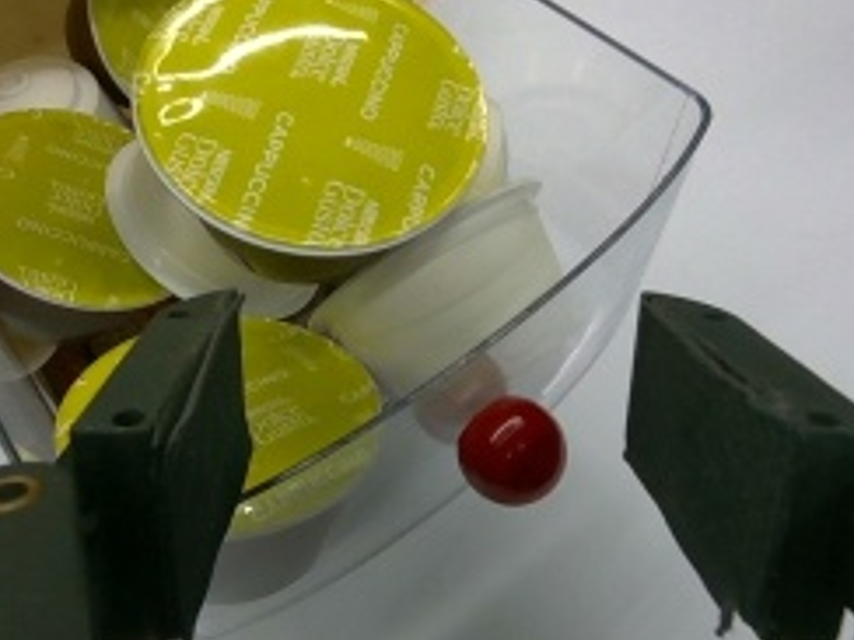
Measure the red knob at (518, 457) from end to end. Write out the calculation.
Real size: about 1.6 cm
Edge pixels: (475, 414), (552, 490)
Size in the image = sqrt((552 - 475)^2 + (490 - 414)^2) = 108 px
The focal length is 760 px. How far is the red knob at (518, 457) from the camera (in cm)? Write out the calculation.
Depth = focal length * real size / size in the image = 760 * 1.6 / 108 = 11.3 cm
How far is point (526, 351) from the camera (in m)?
0.118
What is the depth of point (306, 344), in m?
0.139
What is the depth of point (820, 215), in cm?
30.6
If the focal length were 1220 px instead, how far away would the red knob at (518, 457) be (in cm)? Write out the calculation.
Depth = focal length * real size / size in the image = 1220 * 1.6 / 108 = 18.1 cm
